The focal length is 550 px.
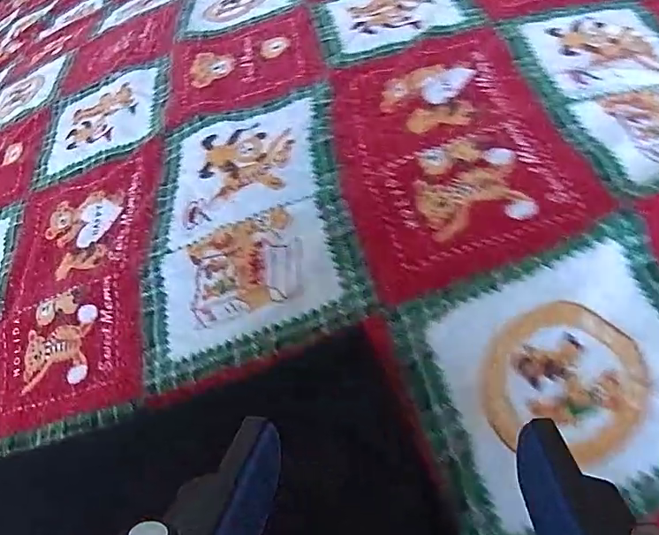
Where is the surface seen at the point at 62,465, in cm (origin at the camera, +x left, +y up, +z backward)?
(10.6, -7.5, -18.3)

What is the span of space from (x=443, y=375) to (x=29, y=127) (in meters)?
0.340

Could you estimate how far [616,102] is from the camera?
0.216m

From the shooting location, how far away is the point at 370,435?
15.9 cm

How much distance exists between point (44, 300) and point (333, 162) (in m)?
0.158

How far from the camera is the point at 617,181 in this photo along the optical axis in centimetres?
19.0

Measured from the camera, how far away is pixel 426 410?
163 mm

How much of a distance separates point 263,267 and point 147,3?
1.147 ft

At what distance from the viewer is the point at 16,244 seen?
277mm

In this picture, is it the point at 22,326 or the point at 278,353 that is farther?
the point at 22,326

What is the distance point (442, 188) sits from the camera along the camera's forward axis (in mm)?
215

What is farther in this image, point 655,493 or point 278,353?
point 278,353

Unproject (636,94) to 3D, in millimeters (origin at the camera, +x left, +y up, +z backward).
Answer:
(-141, 84, -217)

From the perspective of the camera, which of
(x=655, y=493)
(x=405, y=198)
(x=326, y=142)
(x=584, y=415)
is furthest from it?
(x=326, y=142)

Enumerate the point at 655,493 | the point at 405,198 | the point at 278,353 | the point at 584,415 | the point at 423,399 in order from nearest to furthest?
the point at 655,493 → the point at 584,415 → the point at 423,399 → the point at 278,353 → the point at 405,198

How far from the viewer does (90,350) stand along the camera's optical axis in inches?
8.73

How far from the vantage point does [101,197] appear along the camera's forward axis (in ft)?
0.913

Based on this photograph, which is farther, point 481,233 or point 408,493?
point 481,233

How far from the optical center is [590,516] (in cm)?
7.1

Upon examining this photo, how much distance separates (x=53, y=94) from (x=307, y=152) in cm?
24.7

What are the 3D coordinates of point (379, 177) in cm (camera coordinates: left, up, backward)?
(-2.1, 3.8, -22.9)

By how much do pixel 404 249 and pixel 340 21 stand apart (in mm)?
187

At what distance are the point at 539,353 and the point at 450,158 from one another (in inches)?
3.88
